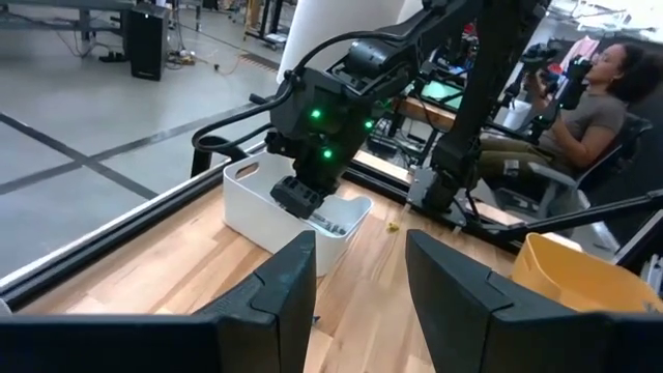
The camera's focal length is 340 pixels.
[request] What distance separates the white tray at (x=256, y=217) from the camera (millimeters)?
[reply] ~455 mm.
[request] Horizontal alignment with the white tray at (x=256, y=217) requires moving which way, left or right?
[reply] Left.
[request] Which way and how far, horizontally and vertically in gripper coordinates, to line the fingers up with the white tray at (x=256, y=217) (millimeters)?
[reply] Left 116 mm, down 135 mm.
